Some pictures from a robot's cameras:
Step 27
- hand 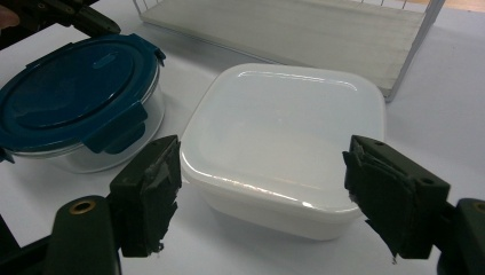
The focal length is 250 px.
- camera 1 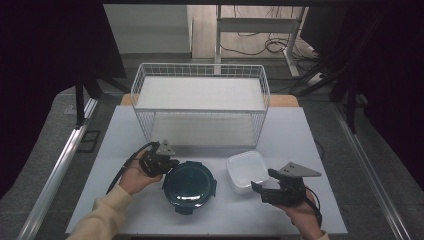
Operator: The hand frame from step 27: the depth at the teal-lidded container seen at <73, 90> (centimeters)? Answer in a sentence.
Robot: The distance between the lens and the teal-lidded container seen at <73, 90> is 20.8 cm.
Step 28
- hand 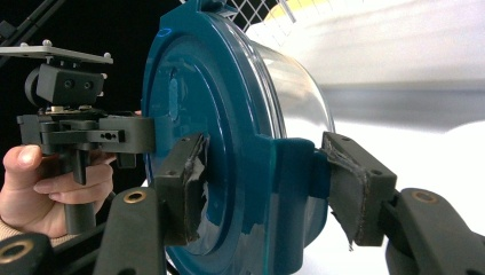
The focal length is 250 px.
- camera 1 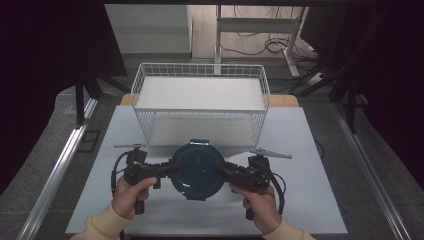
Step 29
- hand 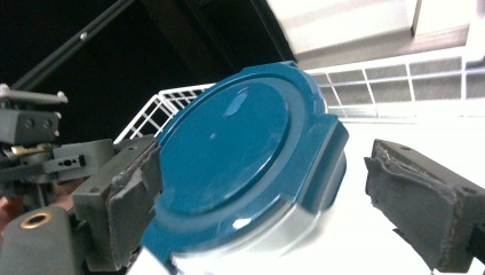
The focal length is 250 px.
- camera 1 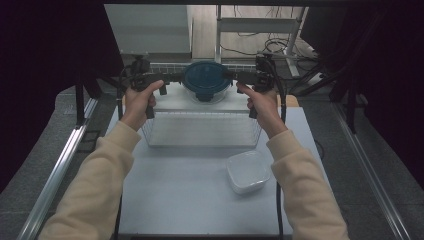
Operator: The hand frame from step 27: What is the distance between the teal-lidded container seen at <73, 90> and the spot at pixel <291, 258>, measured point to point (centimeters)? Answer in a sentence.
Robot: The real-world distance between the teal-lidded container seen at <73, 90> and the spot at pixel <291, 258> is approximately 21.8 cm.
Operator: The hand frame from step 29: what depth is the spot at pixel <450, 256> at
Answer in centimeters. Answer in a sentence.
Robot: The estimated depth of the spot at pixel <450, 256> from the camera is 6.4 cm.
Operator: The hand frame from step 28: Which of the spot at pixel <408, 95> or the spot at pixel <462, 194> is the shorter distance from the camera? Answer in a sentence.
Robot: Between the spot at pixel <462, 194> and the spot at pixel <408, 95>, the nearer to the camera turns out to be the spot at pixel <462, 194>.
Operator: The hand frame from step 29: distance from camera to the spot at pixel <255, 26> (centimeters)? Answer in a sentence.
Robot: Seen from the camera, the spot at pixel <255, 26> lies at a depth of 131.8 cm.
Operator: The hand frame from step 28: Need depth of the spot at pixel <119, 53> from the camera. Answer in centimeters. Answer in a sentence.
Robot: The distance from the camera to the spot at pixel <119, 53> is 104.3 cm.
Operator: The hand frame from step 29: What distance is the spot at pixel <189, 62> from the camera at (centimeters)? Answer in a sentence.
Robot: The picture puts the spot at pixel <189, 62> at a depth of 144.7 cm.
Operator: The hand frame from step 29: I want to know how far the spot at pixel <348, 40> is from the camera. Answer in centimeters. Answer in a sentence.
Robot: The distance from the camera to the spot at pixel <348, 40> is 166.8 cm.
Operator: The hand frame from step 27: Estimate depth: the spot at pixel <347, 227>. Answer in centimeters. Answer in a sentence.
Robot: From where the picture was taken, the spot at pixel <347, 227> is about 17.7 cm away.
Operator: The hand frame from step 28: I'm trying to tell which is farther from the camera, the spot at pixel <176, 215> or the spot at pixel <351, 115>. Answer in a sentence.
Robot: Measured from the camera, the farther of the spot at pixel <176, 215> and the spot at pixel <351, 115> is the spot at pixel <351, 115>.
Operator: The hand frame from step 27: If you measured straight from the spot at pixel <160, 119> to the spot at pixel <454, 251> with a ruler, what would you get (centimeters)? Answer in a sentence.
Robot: The spot at pixel <160, 119> and the spot at pixel <454, 251> sit about 25.0 cm from each other.
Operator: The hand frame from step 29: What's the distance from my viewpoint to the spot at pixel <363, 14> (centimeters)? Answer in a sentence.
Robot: Along the camera's viewing axis, the spot at pixel <363, 14> is 150.0 cm out.
